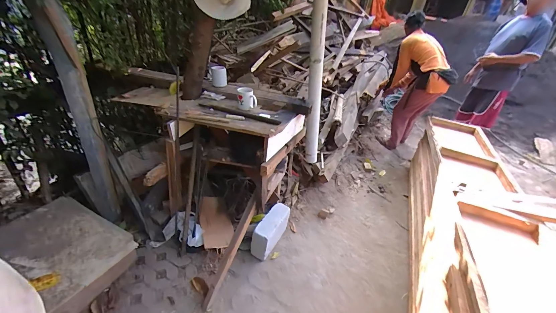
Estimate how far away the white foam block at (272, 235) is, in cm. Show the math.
Opposite edges: (286, 205), (253, 255)
Physical span ~ 34.8 cm
Span in the image = sqrt((286 - 253)**2 + (255 - 205)**2) = 60 px
Focal length ~ 260 px
Depth = focal length * physical span / span in the image = 260 * 34.8 / 60 = 150.8 cm
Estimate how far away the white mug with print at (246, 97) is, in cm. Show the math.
Opposite edges: (247, 87), (247, 110)
Physical span ~ 12.2 cm
Span in the image = 110 - 87 = 23 px
Depth = focal length * physical span / span in the image = 260 * 12.2 / 23 = 137.9 cm
